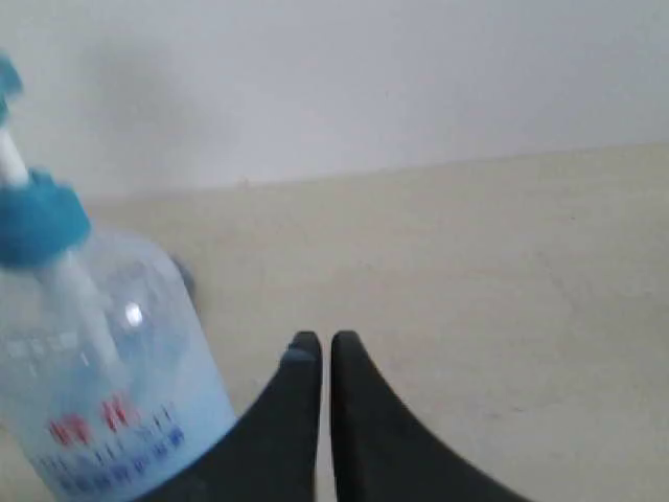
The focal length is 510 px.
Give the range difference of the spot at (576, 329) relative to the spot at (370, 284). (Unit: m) -0.10 m.
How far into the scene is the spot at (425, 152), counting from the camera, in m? 0.67 m.
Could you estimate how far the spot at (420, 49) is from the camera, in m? 0.60 m.
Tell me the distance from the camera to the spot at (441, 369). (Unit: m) 0.37 m.
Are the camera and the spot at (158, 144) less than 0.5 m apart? No.
